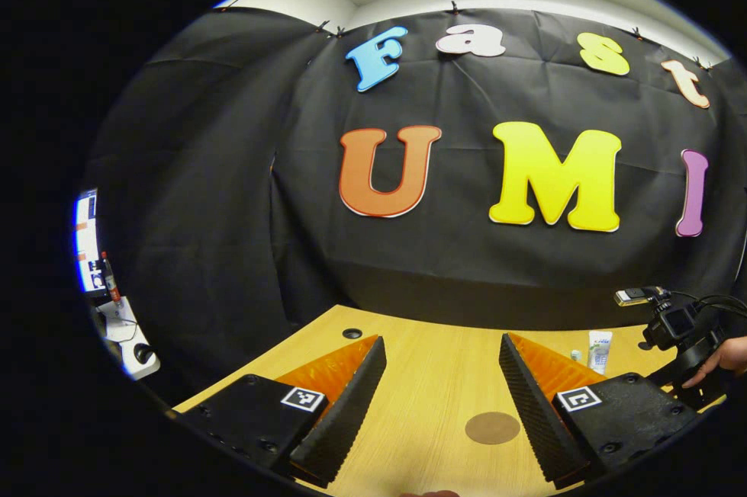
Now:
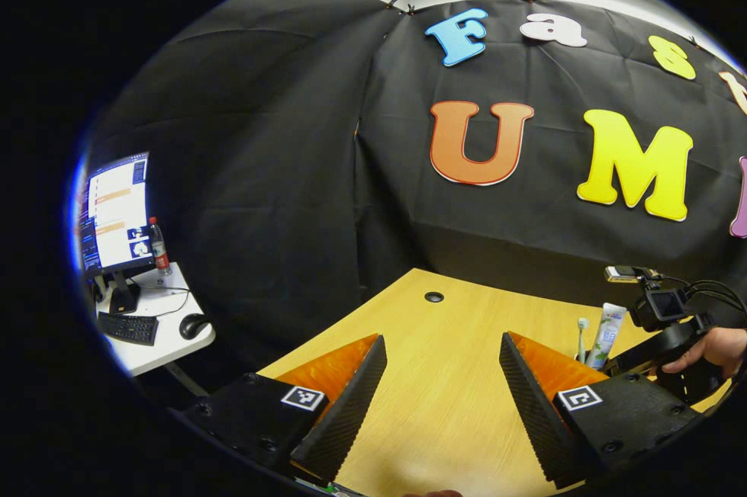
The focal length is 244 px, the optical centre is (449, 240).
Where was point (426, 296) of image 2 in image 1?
[345, 332]
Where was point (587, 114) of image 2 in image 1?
[496, 129]
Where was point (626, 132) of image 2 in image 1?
[541, 142]
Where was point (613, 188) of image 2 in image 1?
[530, 206]
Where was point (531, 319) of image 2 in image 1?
[455, 349]
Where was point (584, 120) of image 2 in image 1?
[493, 135]
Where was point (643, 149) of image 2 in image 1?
[561, 159]
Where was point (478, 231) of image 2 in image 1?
[390, 263]
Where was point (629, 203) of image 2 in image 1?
[549, 219]
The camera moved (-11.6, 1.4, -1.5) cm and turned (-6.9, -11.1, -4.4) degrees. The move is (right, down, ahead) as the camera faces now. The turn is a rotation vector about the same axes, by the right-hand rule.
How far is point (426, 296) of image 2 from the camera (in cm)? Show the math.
In image 1: (345, 332)
Lens distortion: too large to triangulate
Depth ~ 59.8 cm
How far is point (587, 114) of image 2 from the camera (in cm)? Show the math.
In image 1: (496, 129)
Lens distortion: too large to triangulate
Depth ~ 50.1 cm
